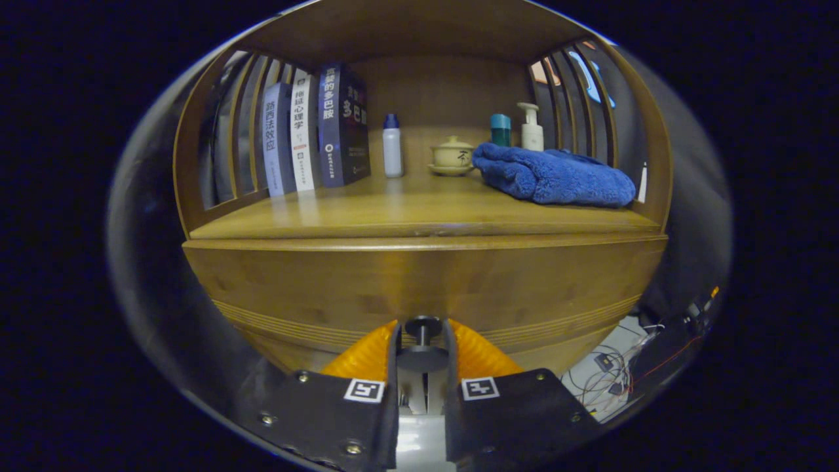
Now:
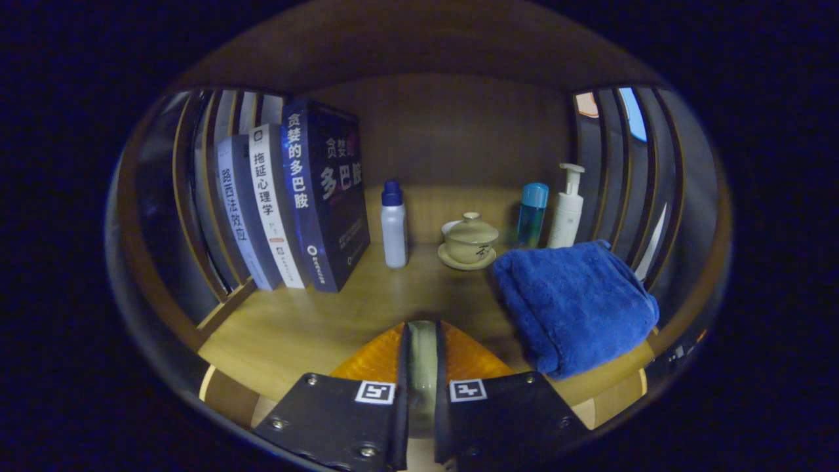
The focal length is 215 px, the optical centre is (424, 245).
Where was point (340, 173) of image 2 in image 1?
[354, 109]
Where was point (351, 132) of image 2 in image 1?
[361, 90]
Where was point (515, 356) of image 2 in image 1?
[497, 194]
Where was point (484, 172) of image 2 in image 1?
[462, 117]
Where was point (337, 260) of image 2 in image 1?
[347, 163]
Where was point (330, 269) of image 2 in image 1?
[341, 165]
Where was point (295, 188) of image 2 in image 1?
[325, 107]
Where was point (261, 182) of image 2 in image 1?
[297, 108]
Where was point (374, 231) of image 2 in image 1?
[374, 161]
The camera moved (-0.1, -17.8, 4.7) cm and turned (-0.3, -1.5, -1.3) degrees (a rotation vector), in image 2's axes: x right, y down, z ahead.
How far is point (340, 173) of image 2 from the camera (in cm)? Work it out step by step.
Match in image 1: (354, 109)
Lens distortion: too large to triangulate
Depth ≈ 25.8 cm
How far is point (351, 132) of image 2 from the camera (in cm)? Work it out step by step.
Match in image 1: (361, 90)
Lens distortion: too large to triangulate
Depth ≈ 27.2 cm
